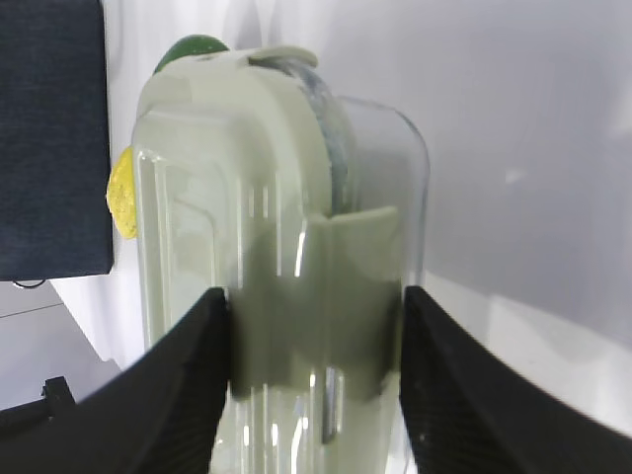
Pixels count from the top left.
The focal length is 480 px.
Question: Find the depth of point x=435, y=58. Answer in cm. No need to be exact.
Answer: 14 centimeters

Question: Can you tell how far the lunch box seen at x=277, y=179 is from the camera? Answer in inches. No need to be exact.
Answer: 4 inches

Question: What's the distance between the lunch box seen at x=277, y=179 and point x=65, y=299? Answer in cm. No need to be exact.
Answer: 67 centimeters

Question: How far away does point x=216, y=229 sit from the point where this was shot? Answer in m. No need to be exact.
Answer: 0.12 meters

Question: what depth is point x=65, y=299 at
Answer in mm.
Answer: 670 millimeters

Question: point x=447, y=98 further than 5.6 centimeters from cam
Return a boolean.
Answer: true

